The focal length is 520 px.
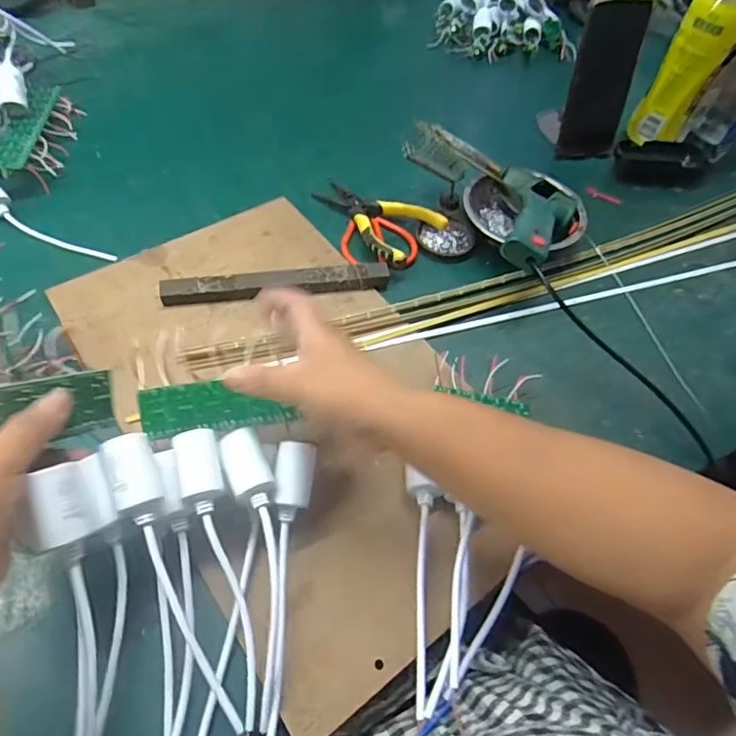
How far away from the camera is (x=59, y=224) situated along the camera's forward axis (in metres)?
0.529

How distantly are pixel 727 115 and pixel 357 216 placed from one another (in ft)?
1.453

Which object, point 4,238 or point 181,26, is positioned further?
point 181,26

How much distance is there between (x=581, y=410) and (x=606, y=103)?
1.278 feet

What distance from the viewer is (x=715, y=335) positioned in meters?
0.512

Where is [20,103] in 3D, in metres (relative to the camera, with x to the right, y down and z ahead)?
(-0.384, -0.292, 0.568)

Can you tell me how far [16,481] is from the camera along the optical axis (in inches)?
10.82

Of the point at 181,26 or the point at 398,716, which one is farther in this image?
the point at 181,26

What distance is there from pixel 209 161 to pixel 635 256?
0.488 metres

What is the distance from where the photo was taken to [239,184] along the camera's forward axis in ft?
1.943

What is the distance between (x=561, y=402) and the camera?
0.469 m

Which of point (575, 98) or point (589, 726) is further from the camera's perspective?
point (575, 98)

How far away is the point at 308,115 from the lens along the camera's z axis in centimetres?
65.8

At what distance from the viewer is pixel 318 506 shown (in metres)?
0.396

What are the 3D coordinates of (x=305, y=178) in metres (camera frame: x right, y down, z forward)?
(-0.073, -0.219, 0.602)

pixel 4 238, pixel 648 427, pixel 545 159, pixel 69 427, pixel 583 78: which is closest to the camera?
pixel 69 427

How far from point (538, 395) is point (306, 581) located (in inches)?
10.06

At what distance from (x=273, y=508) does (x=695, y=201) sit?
0.612m

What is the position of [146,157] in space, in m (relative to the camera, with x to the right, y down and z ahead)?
(-0.258, -0.245, 0.603)

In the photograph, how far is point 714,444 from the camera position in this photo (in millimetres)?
428

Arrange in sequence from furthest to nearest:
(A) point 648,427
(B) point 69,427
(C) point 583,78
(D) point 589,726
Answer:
(C) point 583,78 → (A) point 648,427 → (B) point 69,427 → (D) point 589,726

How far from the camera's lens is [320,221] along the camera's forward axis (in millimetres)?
566

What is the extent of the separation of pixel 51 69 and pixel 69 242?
31.3 cm
